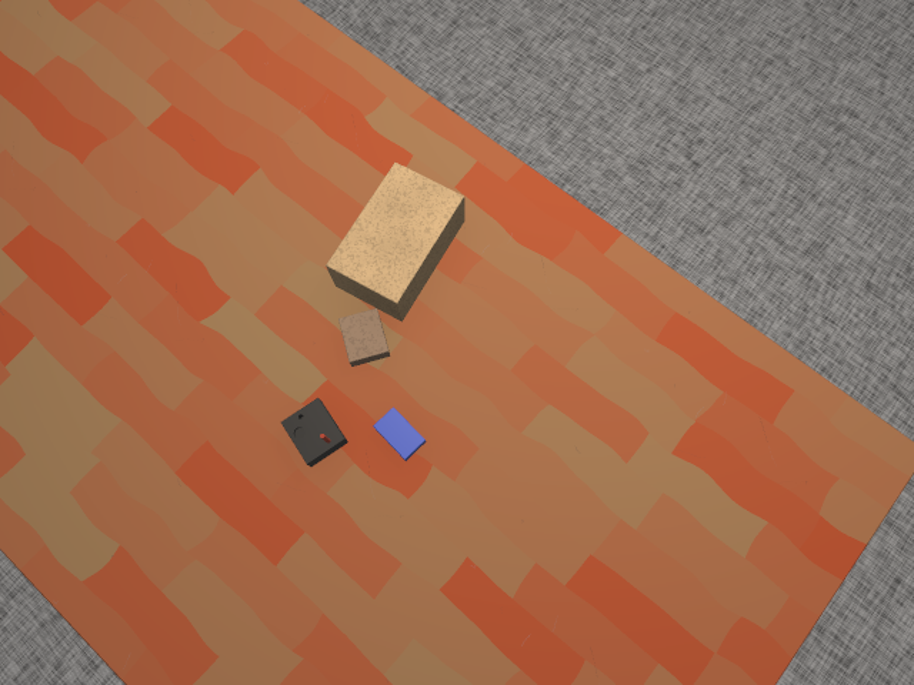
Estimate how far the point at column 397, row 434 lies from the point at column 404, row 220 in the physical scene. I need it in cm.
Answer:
27.6 cm
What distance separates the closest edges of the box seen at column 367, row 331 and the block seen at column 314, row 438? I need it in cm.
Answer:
6.0 cm
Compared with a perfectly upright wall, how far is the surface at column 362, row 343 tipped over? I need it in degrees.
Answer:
90 deg
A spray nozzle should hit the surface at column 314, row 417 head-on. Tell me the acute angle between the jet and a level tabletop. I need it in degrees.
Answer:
90 deg
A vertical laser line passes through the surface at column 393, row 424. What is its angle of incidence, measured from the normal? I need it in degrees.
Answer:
0 deg
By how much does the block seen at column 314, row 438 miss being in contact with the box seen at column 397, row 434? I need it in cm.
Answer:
3.7 cm
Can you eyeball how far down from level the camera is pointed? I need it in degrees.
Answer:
73 deg
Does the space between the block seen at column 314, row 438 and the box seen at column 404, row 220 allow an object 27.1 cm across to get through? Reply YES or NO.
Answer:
NO
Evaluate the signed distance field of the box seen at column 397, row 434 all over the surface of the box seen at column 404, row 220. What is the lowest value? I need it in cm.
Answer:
12.0 cm
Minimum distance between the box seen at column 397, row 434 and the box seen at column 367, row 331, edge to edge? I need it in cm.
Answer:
7.1 cm
